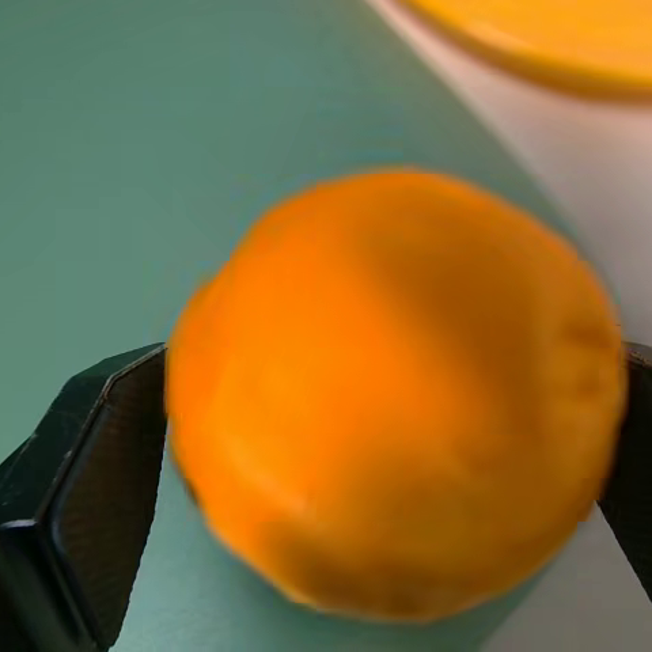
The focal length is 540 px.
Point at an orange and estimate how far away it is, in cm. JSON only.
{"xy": [397, 394], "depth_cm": 6.1}
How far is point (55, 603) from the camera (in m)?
0.061
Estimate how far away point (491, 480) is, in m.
0.061
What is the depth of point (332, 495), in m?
0.060
